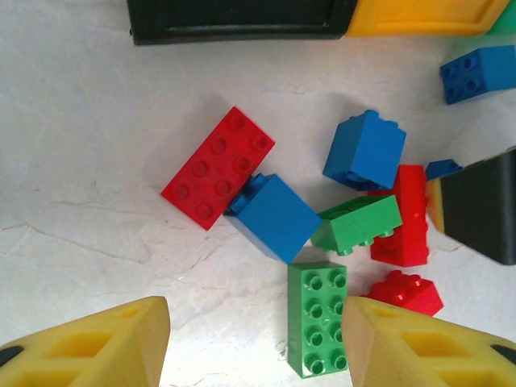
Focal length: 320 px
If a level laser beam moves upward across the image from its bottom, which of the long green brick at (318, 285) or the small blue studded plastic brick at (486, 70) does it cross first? The long green brick
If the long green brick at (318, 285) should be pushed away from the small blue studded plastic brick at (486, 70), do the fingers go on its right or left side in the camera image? Right
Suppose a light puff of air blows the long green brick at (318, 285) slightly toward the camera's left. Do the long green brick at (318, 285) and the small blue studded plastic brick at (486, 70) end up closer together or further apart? Further apart
